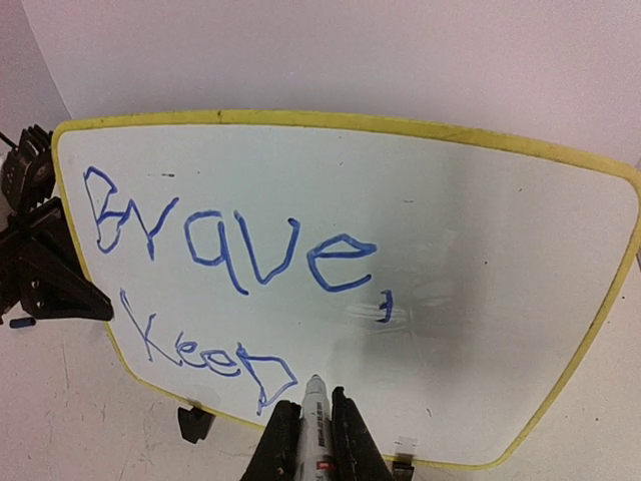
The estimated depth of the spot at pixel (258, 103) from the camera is 51.7 cm.
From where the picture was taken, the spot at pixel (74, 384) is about 27.2 cm away.
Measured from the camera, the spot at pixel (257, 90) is 49.9 cm away.
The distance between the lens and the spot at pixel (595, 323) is 12.0 cm.
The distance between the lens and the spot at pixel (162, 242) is 16.7 cm.
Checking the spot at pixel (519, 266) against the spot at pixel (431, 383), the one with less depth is the spot at pixel (519, 266).
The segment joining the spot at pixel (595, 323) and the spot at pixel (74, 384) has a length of 41.8 cm.
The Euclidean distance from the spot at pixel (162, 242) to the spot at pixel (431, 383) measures 15.7 cm.
